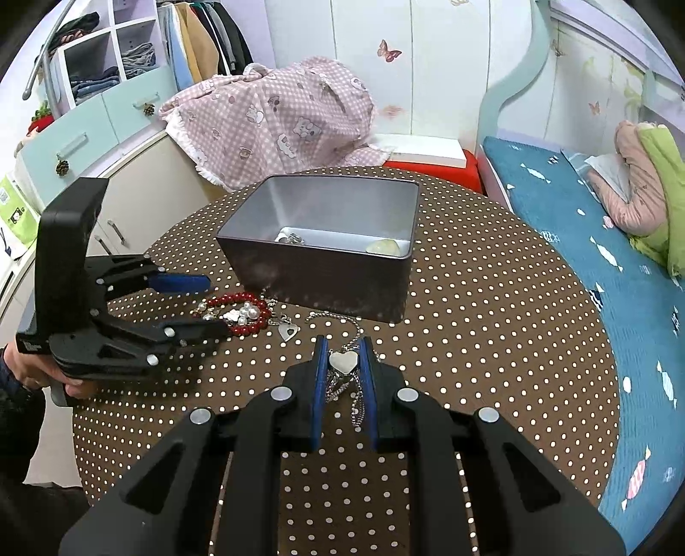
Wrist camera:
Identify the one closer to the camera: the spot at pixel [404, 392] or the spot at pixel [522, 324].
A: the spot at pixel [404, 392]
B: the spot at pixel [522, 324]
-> A
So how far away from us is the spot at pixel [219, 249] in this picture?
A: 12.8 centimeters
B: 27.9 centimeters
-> B
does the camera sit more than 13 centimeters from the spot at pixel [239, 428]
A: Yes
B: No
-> B
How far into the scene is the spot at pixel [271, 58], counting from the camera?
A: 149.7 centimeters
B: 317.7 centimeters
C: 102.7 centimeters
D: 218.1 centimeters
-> C
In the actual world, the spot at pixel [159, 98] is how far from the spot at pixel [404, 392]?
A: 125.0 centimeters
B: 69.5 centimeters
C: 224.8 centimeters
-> A
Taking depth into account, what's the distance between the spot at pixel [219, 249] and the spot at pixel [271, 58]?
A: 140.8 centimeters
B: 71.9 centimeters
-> A
